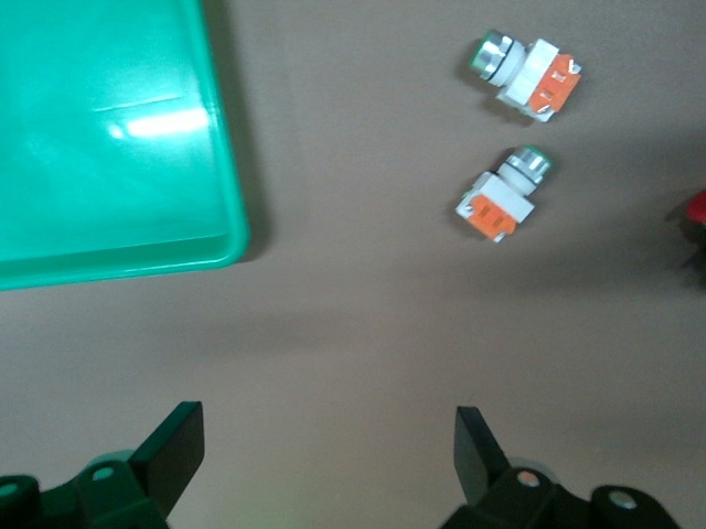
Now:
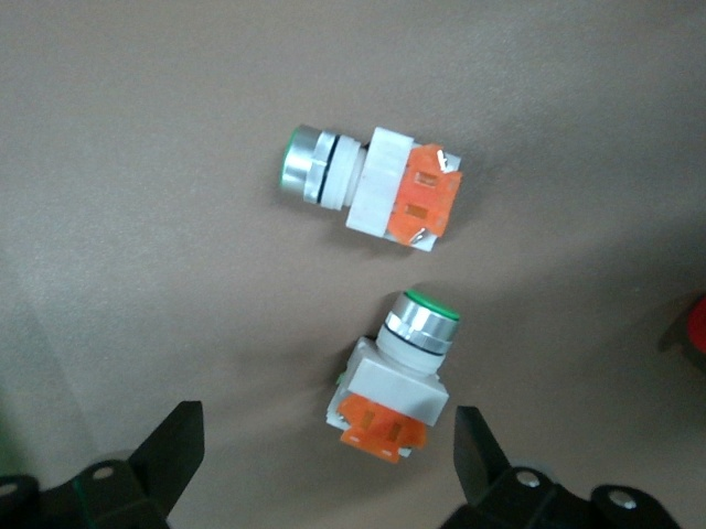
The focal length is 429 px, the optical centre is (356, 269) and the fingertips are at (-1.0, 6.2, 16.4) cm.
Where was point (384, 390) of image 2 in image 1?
[499, 195]
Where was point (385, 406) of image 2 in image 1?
[497, 205]
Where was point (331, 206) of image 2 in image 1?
[495, 83]
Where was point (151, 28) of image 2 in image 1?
out of view
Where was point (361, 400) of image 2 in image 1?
[484, 199]
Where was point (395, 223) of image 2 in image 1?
[533, 99]
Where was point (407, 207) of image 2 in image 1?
[543, 90]
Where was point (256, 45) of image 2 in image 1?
out of view
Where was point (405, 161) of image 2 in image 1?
[550, 62]
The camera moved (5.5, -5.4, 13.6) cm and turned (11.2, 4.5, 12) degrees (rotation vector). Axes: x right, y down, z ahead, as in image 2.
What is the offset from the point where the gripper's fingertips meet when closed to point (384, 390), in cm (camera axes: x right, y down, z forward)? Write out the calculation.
In image 1: (499, 195)
Lens distortion: small
Without the rotation = (499, 195) rotated by (-11.2, -4.5, -12) degrees = (451, 256)
Disparity in y = 256 − 390 = -134 px
Pixels from centre = 256 − 269 = -13 px
Depth = (focal length × move down − pixels from centre × move ahead) / disparity = (429 × (-5.4) − (-13) × 13.6) / (-134) = (-2316.6 − (-176.8)) / (-134) = -2139.8 / (-134) = 16.0 cm
Right of the camera = (x − centre x) × depth / focal length = (384 − 356) × 16.0 / 429 = 1.0 cm
Down from the camera = (y − centre y) × depth / focal length = (390 − 269) × 16.0 / 429 = 4.5 cm
From the fingertips = (right, down, depth) − fingertips = (1.0, 4.5, 16.0) − (-1.0, 6.2, 16.4) = (2.0, -1.7, -0.4) cm
Would the fingertips close on that exact spot? maybe
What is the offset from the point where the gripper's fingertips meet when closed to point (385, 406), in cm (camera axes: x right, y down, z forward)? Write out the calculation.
In image 1: (497, 205)
Lens distortion: small
Without the rotation = (497, 205) rotated by (-11.2, -4.5, -12) degrees = (452, 266)
Disparity in y = 266 − 406 = -140 px
Pixels from centre = 266 − 269 = -3 px
Depth = (focal length × move down − pixels from centre × move ahead) / disparity = (429 × (-5.4) − (-3) × 13.6) / (-140) = (-2316.6 − (-40.8)) / (-140) = -2275.8 / (-140) = 16.3 cm
Right of the camera = (x − centre x) × depth / focal length = (385 − 356) × 16.3 / 429 = 1.1 cm
Down from the camera = (y − centre y) × depth / focal length = (406 − 269) × 16.3 / 429 = 5.2 cm
From the fingertips = (right, down, depth) − fingertips = (1.1, 5.2, 16.3) − (-1.0, 6.2, 16.4) = (2.1, -1.0, -0.1) cm
Would the fingertips close on that exact spot? maybe
